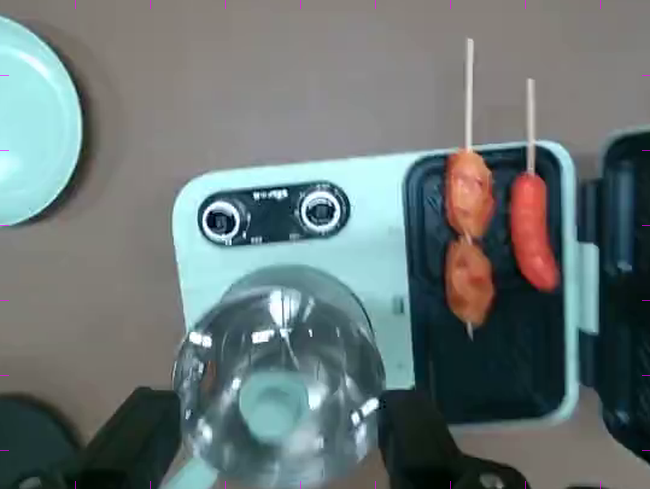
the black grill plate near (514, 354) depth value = 0.43 m.
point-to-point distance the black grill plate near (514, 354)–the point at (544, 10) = 0.32 m.
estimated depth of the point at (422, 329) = 0.42 m.
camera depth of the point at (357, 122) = 0.45 m.
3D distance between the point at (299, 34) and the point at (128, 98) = 0.18 m.
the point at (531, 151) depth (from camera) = 0.39 m.
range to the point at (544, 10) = 0.44 m.
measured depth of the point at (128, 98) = 0.45 m.
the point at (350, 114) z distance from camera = 0.45 m.
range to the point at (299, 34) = 0.44 m.
